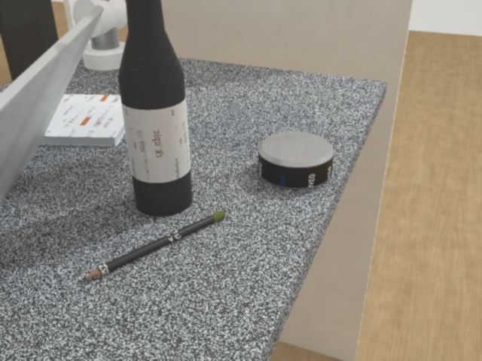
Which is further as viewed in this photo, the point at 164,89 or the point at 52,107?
the point at 52,107

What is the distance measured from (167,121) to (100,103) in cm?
32.0

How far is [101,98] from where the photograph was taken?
0.745m

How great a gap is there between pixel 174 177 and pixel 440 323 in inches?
51.66

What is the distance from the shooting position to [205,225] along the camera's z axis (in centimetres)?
47.5

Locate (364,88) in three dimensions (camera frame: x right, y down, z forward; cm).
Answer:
(20.2, -15.1, 81.1)

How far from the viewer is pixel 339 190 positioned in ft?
1.818

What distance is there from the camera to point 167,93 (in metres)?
0.436

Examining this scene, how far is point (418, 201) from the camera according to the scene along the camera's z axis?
6.913 feet

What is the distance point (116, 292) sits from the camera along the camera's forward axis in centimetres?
40.4

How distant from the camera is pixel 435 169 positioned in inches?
92.22

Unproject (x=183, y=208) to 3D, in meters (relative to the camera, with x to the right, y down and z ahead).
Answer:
(-0.059, 0.029, 0.503)

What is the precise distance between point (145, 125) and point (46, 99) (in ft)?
0.333

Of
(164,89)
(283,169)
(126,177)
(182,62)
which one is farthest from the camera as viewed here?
(182,62)

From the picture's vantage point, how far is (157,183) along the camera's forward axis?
0.476 metres

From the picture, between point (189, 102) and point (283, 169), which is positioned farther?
point (189, 102)

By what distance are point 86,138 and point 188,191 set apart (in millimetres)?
205

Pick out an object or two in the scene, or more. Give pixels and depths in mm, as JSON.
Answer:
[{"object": "pen", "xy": [155, 245], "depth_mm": 445}]
